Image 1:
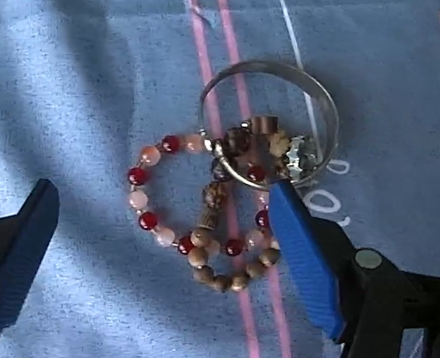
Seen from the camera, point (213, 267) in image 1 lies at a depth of 15.9 centimetres.
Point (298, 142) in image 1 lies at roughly 15.5 centimetres from the camera.
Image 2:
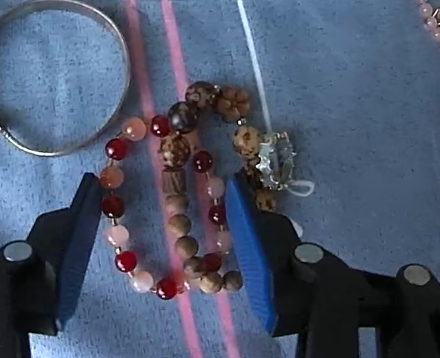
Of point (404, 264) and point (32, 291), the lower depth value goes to point (32, 291).
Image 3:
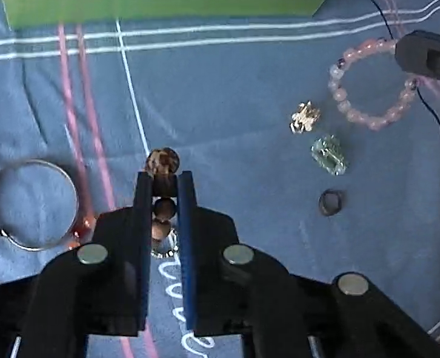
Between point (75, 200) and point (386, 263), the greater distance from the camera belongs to point (386, 263).
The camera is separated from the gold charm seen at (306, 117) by 28.7 centimetres.
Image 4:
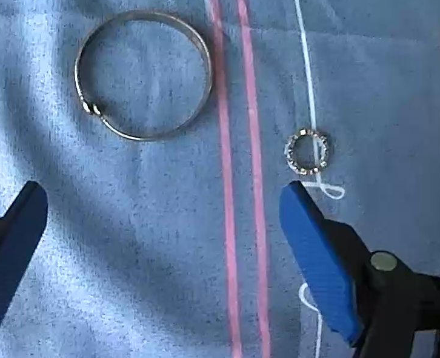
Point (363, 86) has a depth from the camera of 18.6 centimetres.
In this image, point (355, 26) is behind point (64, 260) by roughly 3.3 centimetres.
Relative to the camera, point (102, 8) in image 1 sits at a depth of 15.5 centimetres.
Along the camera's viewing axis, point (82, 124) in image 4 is 15.4 centimetres out.
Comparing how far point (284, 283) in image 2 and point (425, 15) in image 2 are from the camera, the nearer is point (284, 283) in image 2.
